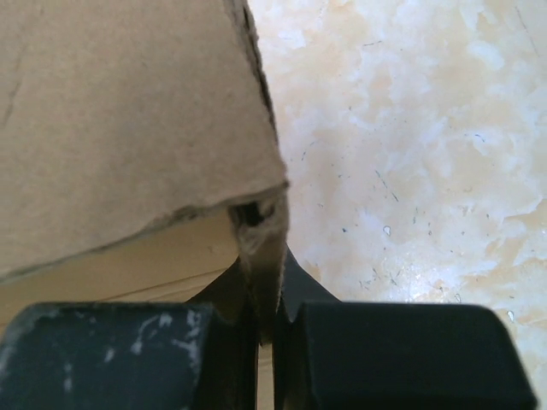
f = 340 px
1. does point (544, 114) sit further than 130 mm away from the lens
Yes
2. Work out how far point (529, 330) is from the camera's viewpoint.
Around 189 mm
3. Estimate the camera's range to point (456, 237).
Around 202 mm
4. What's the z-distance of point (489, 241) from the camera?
Around 199 mm
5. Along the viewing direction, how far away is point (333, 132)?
Around 222 mm
